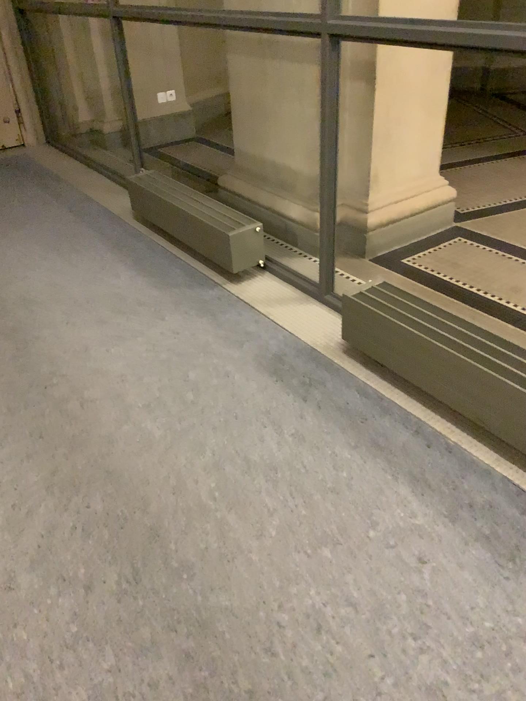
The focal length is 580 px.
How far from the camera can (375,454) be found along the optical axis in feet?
6.17

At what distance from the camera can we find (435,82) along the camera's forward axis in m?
3.01

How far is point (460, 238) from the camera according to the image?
332 cm

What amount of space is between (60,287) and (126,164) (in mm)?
2108

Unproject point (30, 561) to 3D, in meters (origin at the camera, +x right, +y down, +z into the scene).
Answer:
(-0.65, 0.61, 1.62)

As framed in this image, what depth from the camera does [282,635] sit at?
4.58ft

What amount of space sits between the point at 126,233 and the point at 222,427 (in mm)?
1991

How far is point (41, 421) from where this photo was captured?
211cm

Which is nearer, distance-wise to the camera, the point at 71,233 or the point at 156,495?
the point at 156,495

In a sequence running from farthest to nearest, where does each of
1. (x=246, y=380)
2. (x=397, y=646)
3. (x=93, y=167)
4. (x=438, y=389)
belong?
1. (x=93, y=167)
2. (x=246, y=380)
3. (x=438, y=389)
4. (x=397, y=646)

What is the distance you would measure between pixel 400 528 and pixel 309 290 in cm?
147

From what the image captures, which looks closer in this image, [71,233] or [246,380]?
[246,380]

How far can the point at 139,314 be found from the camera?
275 centimetres

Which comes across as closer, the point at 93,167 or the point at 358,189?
the point at 358,189

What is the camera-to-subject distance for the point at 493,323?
247cm

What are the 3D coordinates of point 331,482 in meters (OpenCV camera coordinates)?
(0.22, 0.43, 1.80)

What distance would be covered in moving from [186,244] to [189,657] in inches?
90.6

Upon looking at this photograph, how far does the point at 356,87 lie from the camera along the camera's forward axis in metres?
2.83

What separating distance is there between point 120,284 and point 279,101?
1309 mm

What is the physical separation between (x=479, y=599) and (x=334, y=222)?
2.13 meters

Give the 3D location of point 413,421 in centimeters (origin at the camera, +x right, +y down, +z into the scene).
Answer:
(53, 27, 201)

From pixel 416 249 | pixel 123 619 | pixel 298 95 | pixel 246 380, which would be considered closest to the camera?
pixel 123 619

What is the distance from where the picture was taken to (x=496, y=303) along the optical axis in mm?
2605
